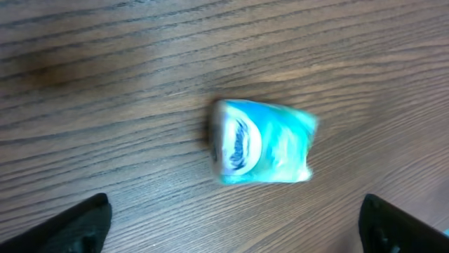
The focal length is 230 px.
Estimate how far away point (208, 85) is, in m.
0.15
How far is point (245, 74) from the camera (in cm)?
16.2
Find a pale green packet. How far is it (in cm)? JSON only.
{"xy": [262, 134], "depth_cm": 15.1}
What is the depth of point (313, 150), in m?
0.22
